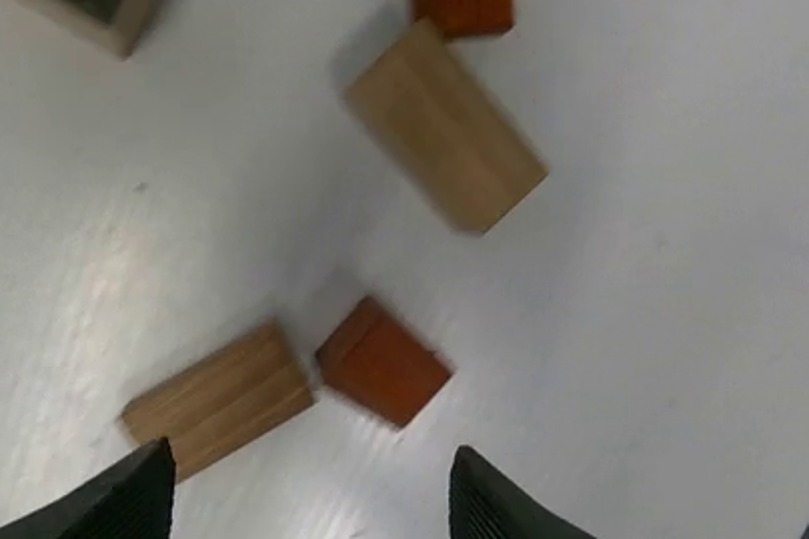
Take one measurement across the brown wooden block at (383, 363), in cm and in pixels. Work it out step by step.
Real size ≈ 2.8 cm
Edges: (351, 399), (412, 332)
Size in the image = √((412 - 351)² + (399 - 332)²) = 91 px
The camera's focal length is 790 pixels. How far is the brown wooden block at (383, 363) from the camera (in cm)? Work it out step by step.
Depth = focal length × real size / size in the image = 790 × 2.8 / 91 = 24.3 cm
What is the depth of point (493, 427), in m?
0.28
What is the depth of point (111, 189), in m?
0.25
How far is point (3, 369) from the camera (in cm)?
26.1
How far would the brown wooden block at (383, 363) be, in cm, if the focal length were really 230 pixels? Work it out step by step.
Depth = focal length × real size / size in the image = 230 × 2.8 / 91 = 7.1 cm
